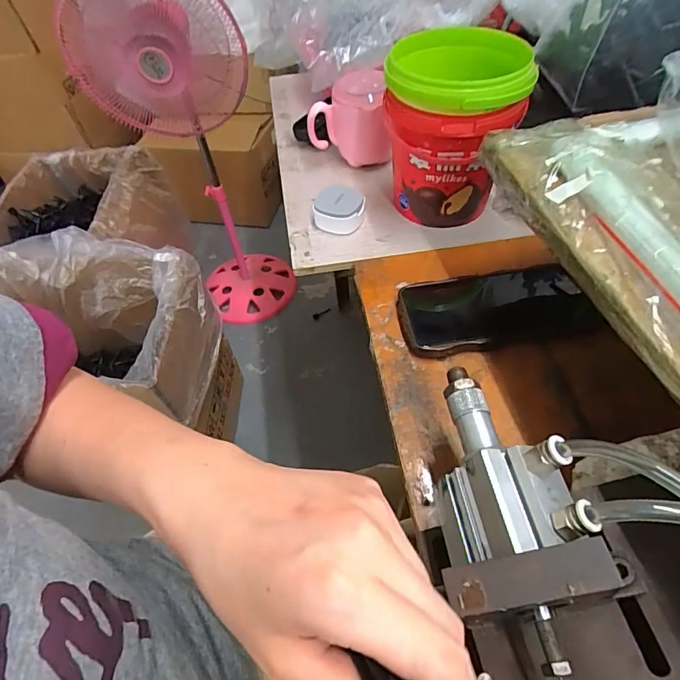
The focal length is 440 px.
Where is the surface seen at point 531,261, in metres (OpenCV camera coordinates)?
(0.188, -0.077, 0.433)

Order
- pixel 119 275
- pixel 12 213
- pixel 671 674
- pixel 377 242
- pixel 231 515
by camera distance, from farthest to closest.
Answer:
pixel 12 213, pixel 119 275, pixel 377 242, pixel 671 674, pixel 231 515

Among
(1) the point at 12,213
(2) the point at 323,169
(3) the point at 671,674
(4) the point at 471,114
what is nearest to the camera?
(3) the point at 671,674

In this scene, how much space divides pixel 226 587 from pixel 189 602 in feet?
0.634

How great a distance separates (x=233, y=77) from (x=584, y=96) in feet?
2.613

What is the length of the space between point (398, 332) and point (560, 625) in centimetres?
23.9

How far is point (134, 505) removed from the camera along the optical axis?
7.64 inches

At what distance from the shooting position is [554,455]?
21.5 cm

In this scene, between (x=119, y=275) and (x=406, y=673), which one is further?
(x=119, y=275)

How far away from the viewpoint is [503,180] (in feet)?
1.084

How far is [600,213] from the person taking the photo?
26.6cm

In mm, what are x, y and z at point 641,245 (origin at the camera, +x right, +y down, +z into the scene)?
(166, -52, 243)

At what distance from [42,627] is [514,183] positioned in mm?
356

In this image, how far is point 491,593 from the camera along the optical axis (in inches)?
7.51

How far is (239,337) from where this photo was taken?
1.318m

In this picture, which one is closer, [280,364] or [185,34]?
[185,34]

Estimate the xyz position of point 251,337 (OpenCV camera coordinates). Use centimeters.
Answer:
(-26.3, -0.9, 131.6)

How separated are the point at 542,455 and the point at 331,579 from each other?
131mm

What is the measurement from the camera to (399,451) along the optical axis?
33.7 centimetres

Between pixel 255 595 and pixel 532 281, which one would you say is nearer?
pixel 255 595

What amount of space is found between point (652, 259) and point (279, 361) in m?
1.155

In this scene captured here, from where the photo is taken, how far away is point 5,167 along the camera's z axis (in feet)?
5.341

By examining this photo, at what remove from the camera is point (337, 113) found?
1.721 feet
